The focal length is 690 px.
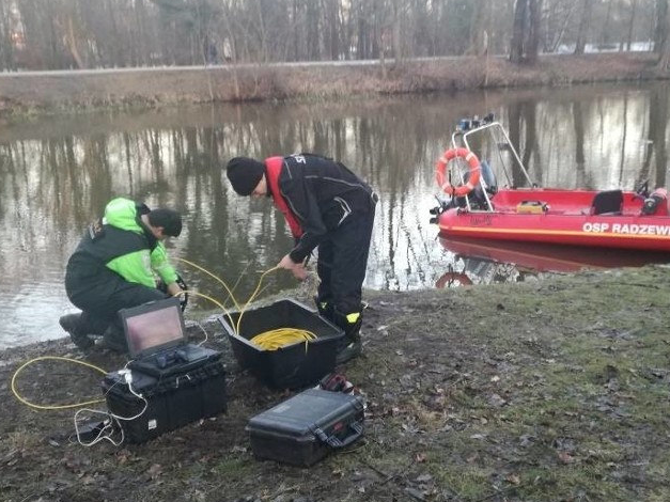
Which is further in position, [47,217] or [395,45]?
[395,45]

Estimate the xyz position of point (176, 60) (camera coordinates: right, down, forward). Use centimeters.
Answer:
(-958, -1156, 4280)

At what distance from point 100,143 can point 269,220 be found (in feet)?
41.6

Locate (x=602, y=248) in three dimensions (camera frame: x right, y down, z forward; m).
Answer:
(4.08, -0.04, 10.46)

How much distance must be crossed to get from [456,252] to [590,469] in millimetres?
7878

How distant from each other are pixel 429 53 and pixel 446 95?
993 cm

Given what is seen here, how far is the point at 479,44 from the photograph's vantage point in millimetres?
40991

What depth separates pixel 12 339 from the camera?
7811 millimetres

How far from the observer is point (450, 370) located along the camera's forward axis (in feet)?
15.3

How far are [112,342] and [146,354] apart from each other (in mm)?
1444

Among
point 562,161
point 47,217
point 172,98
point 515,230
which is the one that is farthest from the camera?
point 172,98

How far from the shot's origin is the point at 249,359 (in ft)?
15.0

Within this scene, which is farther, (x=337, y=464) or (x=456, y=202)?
(x=456, y=202)

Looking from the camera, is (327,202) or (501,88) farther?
(501,88)

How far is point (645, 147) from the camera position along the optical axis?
18788 millimetres

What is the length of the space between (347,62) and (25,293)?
32470 millimetres

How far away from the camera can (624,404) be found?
3965mm

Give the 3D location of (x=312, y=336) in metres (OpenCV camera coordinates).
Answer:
(-0.16, 0.60, 4.84)

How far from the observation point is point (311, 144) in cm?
2176

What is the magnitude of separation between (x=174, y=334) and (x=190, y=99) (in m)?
32.0

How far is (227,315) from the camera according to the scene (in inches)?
202

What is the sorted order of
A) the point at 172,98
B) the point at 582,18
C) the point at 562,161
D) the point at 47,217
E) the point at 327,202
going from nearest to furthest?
the point at 327,202
the point at 47,217
the point at 562,161
the point at 172,98
the point at 582,18

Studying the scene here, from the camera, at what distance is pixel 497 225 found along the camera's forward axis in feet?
36.2
